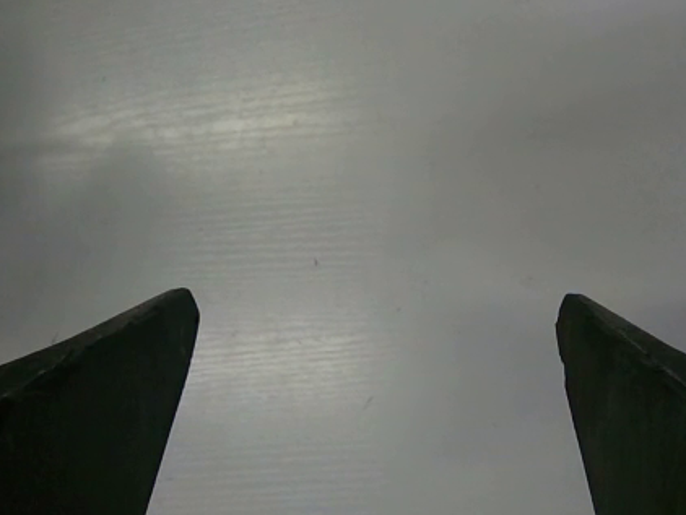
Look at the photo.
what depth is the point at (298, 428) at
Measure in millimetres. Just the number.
321

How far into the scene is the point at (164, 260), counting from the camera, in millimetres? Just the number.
327

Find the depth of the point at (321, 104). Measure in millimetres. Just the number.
302

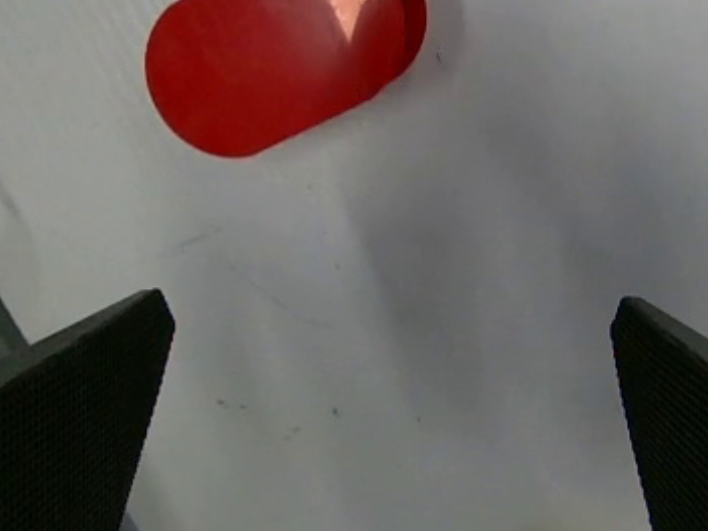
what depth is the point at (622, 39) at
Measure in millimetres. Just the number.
182

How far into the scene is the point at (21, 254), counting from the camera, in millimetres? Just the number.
249

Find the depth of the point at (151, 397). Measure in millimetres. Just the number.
149

